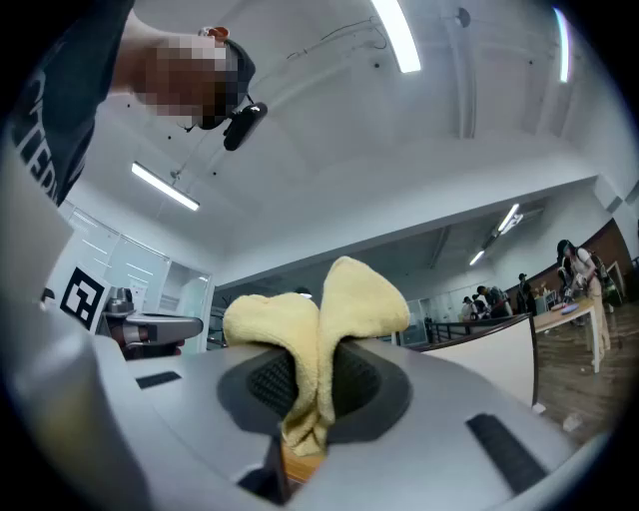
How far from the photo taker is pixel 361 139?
6.750 ft

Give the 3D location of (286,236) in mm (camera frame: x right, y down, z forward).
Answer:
(-552, -305, 2338)

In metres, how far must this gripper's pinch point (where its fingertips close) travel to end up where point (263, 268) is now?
2.36

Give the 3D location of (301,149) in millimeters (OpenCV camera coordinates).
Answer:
(-326, -1741, 2163)

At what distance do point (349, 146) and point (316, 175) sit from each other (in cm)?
78.6

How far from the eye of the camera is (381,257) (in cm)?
500.8

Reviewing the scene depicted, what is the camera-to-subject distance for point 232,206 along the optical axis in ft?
9.44

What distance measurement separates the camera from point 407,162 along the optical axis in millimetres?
1816

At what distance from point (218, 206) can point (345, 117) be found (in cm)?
295.5

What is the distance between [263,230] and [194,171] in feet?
5.73

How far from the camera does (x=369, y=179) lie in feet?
6.61

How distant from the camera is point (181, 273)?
2192mm

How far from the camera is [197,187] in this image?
231.0cm

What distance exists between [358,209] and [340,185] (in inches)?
24.78

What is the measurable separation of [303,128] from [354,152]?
941mm

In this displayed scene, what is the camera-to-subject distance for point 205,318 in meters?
2.32

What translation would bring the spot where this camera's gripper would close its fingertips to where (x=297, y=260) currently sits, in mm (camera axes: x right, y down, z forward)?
(-318, 25, 1924)

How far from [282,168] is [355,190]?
137.7cm

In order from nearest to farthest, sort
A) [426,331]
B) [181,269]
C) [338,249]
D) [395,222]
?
[395,222], [338,249], [181,269], [426,331]

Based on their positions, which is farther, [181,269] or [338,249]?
[181,269]

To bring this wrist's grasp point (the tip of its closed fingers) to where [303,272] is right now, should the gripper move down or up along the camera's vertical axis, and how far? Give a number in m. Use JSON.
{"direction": "down", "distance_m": 0.580}

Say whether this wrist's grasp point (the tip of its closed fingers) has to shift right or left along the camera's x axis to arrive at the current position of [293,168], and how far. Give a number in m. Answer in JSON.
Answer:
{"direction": "left", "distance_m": 0.486}

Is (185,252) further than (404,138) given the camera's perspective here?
Yes

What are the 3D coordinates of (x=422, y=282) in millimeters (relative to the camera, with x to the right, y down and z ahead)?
(4266, 1160, 5570)

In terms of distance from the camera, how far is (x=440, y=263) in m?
5.40

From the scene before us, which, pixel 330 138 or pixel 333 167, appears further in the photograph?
pixel 333 167

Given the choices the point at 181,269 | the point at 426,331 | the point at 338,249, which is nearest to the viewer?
the point at 338,249
